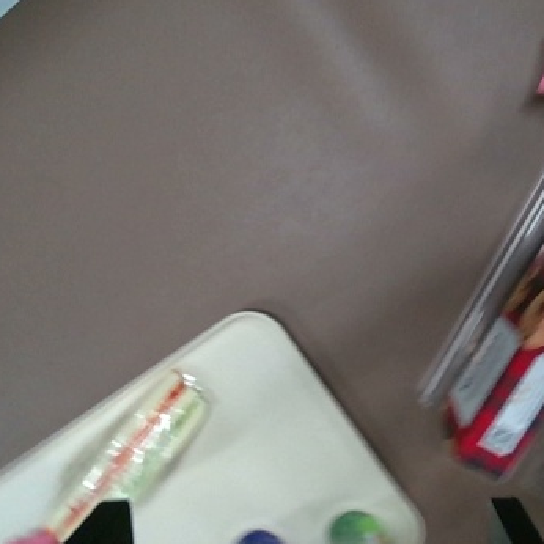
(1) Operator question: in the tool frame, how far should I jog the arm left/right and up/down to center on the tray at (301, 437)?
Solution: 1.5in left, then 4.7in down
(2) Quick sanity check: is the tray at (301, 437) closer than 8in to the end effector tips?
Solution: No
